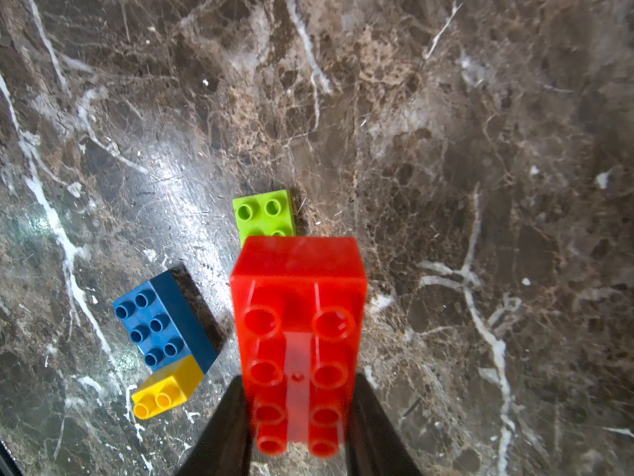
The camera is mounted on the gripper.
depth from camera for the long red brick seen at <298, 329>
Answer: Around 6.8cm.
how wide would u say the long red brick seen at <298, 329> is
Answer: Around 3.1cm.
